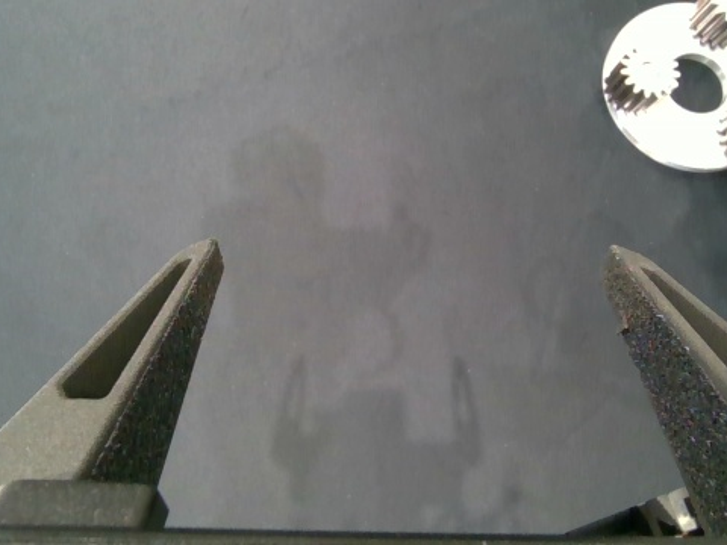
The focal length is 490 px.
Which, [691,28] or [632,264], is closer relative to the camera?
[632,264]

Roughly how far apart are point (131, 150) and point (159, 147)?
19 millimetres

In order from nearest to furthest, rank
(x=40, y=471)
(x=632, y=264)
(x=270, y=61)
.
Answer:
(x=40, y=471)
(x=632, y=264)
(x=270, y=61)

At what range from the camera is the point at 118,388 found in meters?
0.078

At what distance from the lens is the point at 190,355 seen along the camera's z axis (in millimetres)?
104

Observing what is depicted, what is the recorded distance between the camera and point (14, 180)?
1.063 feet

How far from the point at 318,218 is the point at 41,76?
0.216 meters

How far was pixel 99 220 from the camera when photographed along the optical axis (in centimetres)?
32.1

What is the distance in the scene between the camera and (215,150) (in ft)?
1.091

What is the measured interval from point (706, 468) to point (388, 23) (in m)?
0.350

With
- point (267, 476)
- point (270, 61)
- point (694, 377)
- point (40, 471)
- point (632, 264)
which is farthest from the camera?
point (270, 61)

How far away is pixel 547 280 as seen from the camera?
0.326 metres

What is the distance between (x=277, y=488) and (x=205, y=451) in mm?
49

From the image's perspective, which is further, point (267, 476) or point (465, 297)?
point (465, 297)

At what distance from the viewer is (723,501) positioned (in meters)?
0.080

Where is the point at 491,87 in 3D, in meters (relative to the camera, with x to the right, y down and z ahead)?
(0.092, -0.134, 0.351)

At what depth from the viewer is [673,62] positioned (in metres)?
0.332

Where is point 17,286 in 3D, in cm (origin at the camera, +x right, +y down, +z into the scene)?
(-21.9, 0.9, 31.2)

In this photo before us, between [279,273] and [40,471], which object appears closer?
[40,471]

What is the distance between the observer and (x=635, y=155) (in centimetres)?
34.8

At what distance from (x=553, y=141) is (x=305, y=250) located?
192 millimetres

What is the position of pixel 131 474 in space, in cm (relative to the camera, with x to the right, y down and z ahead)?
(-3.6, 3.1, 7.6)

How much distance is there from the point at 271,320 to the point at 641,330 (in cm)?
24.0
